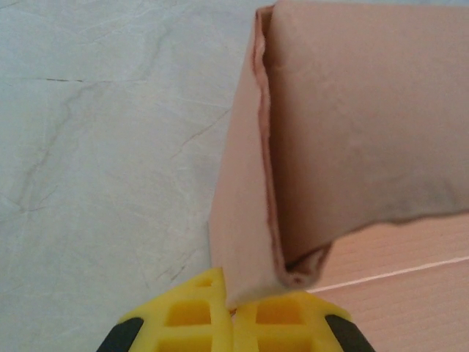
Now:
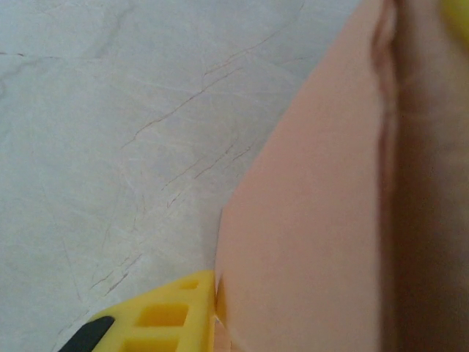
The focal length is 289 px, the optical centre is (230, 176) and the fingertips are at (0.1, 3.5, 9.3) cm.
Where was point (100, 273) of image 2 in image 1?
[162, 266]
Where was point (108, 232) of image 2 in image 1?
[166, 232]
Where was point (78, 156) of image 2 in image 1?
[135, 167]
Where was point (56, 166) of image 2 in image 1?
[118, 177]
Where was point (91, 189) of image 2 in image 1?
[148, 196]
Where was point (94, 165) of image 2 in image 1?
[149, 175]
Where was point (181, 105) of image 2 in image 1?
[218, 119]
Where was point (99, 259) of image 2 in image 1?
[161, 255]
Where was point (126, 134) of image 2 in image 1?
[173, 146]
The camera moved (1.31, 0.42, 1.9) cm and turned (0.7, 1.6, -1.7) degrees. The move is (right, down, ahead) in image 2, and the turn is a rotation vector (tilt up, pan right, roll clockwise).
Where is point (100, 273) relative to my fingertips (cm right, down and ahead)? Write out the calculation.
In image 1: (162, 266)
Lens distortion: small
Without the rotation = (162, 266) rotated by (-0.7, -1.6, 1.7) degrees = (150, 268)
Disparity in x = 150 - 100 = 50 px
Pixels from centre = 150 - 230 = -80 px
Depth = (focal length * move right - pixels from centre * move ahead) / disparity = (289 * 1.31 - (-80) * 1.9) / 50 = (378.59 - (-152)) / 50 = 530.59 / 50 = 10.6 cm
Right of the camera = (x - centre x) * depth / focal length = (100 - 230) * 10.6 / 289 = -4.8 cm
Down from the camera = (y - centre y) * depth / focal length = (273 - 176) * 10.6 / 289 = 3.6 cm
Offset = (right, down, depth) - fingertips = (-4.8, 3.6, 10.6) - (0.1, 3.5, 9.3) = (-4.9, 0.1, 1.3) cm
Between the fingers? maybe
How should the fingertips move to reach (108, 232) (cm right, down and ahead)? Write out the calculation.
In image 1: (166, 232)
Lens distortion: small
Without the rotation = (166, 232) rotated by (-0.7, -1.6, 1.7) degrees = (156, 234)
Disparity in x = 156 - 108 = 48 px
Pixels from centre = 156 - 230 = -74 px
Depth = (focal length * move right - pixels from centre * move ahead) / disparity = (289 * 1.31 - (-74) * 1.9) / 48 = (378.59 - (-140.6)) / 48 = 519.19 / 48 = 10.8 cm
Right of the camera = (x - centre x) * depth / focal length = (108 - 230) * 10.8 / 289 = -4.6 cm
Down from the camera = (y - centre y) * depth / focal length = (232 - 176) * 10.8 / 289 = 2.1 cm
Offset = (right, down, depth) - fingertips = (-4.6, 2.1, 10.8) - (0.1, 3.5, 9.3) = (-4.7, -1.4, 1.5) cm
Between the fingers? no
